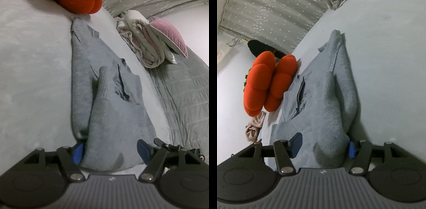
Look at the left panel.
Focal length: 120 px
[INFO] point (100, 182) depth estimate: 5.2 centimeters
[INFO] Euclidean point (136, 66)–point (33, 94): 68.0 centimeters
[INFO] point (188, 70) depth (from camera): 87.1 centimeters
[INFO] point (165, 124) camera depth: 65.9 centimeters
